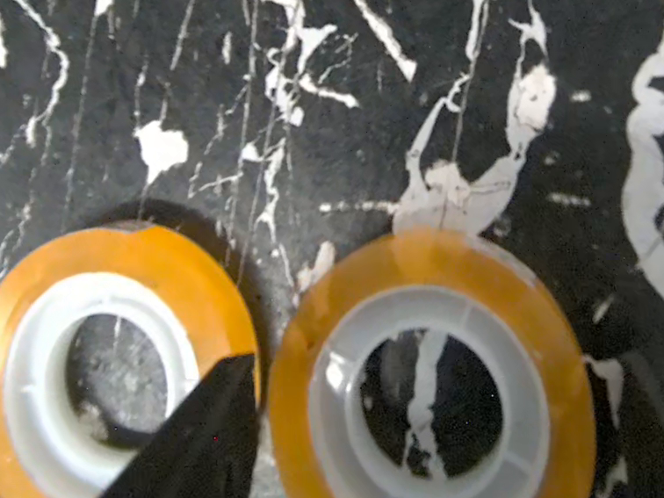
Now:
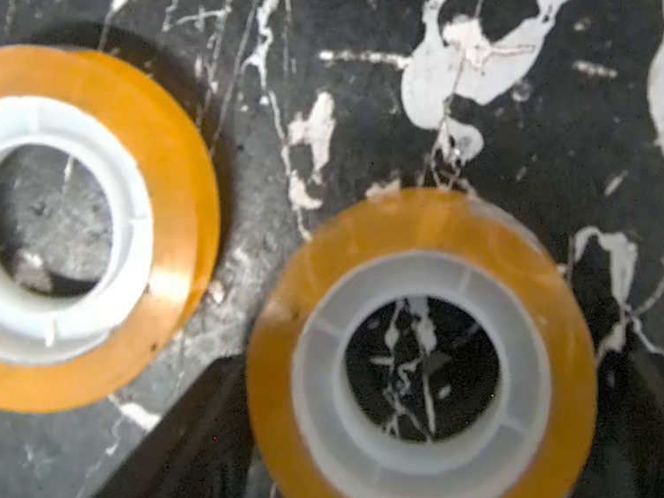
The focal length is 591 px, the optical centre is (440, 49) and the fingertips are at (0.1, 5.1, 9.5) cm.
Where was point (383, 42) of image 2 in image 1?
[373, 191]
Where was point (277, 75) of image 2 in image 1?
[285, 229]
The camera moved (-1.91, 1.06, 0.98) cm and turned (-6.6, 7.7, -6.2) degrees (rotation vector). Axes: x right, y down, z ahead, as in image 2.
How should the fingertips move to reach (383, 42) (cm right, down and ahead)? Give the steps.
Same point in image 1: (373, 191)
Lens distortion: small
With the camera's turn undone = (373, 191) rotated by (6.6, -7.7, 6.2) degrees = (282, 111)
Shift in x = 282 - 383 = -101 px
Pixels from centre = 282 - 440 = -158 px
Depth = (focal length × move right - pixels from centre × move ahead) / shift = (591 × (-1.91) - (-158) × 0.98) / (-101) = (-1128.81 - (-154.84)) / (-101) = -973.97 / (-101) = 9.6 cm
Right of the camera = (x - centre x) × depth / focal length = (383 - 440) × 9.6 / 591 = -0.9 cm
Down from the camera = (y - centre y) × depth / focal length = (42 - 49) × 9.6 / 591 = -0.1 cm
From the fingertips = (right, down, depth) - fingertips = (-0.9, -0.1, 9.6) - (0.1, 5.1, 9.5) = (-1.0, -5.2, 0.1) cm
Would the fingertips close on that exact spot? no
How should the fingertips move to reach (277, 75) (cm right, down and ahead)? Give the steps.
Same point in image 1: (285, 229)
Lens distortion: small
With the camera's turn undone = (285, 229) rotated by (6.6, -7.7, 6.2) degrees = (186, 141)
Shift in x = 186 - 277 = -91 px
Pixels from centre = 186 - 440 = -254 px
Depth = (focal length × move right - pixels from centre × move ahead) / shift = (591 × (-1.91) - (-254) × 0.98) / (-91) = (-1128.81 - (-248.92)) / (-91) = -879.89 / (-91) = 9.7 cm
Right of the camera = (x - centre x) × depth / focal length = (277 - 440) × 9.7 / 591 = -2.7 cm
Down from the camera = (y - centre y) × depth / focal length = (75 - 49) × 9.7 / 591 = 0.4 cm
From the fingertips = (right, down, depth) - fingertips = (-2.7, 0.4, 9.7) - (0.1, 5.1, 9.5) = (-2.8, -4.7, 0.2) cm
Would the fingertips close on that exact spot? no
